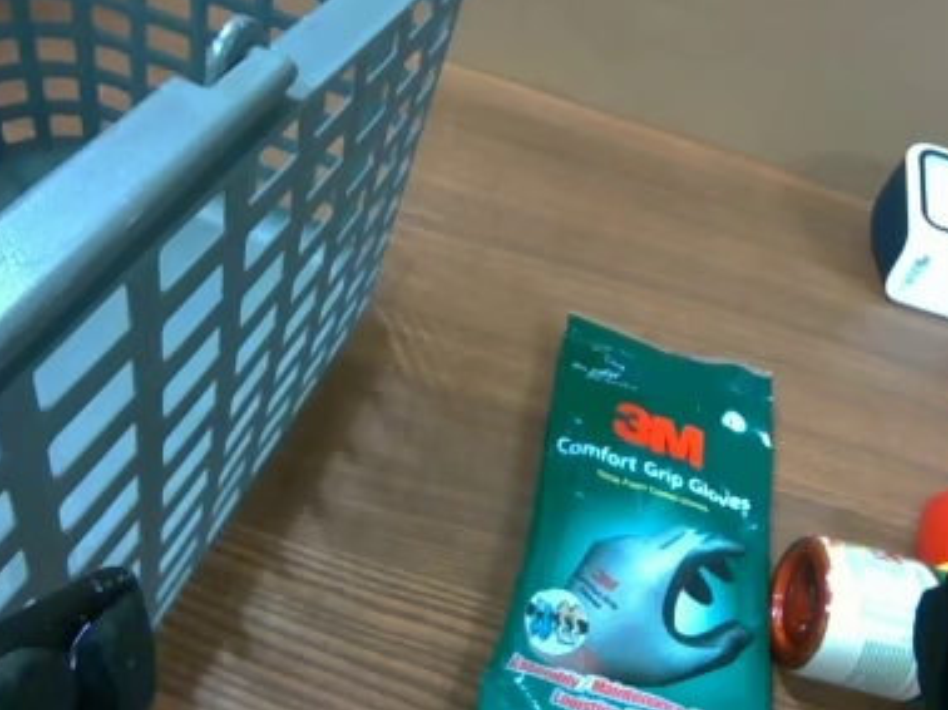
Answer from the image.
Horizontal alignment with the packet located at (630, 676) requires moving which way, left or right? right
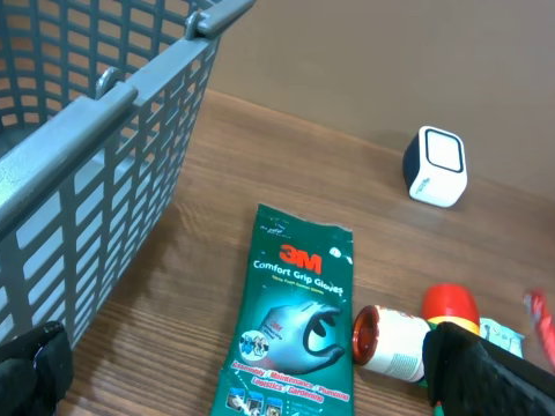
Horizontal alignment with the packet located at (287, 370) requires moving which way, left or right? right
